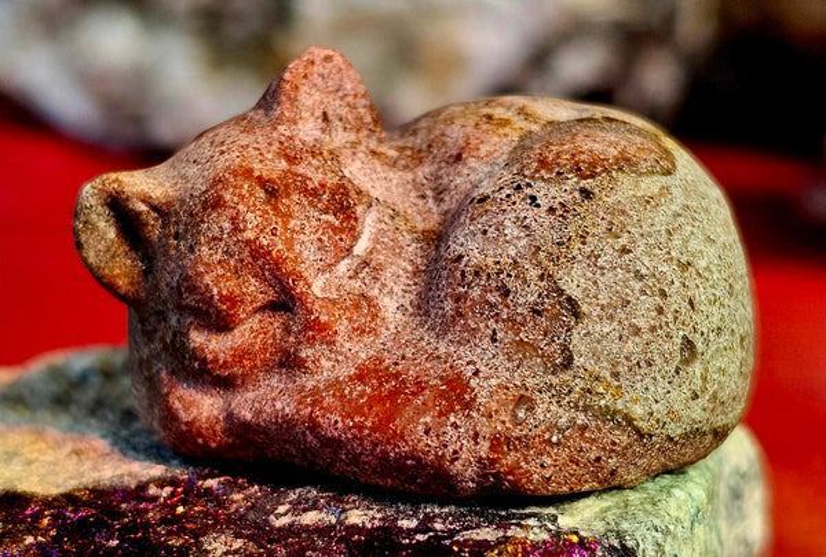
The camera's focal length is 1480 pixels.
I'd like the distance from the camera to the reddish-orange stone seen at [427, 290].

approximately 0.256 m

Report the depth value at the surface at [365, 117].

approximately 0.278 m

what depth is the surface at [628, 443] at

approximately 0.245 m

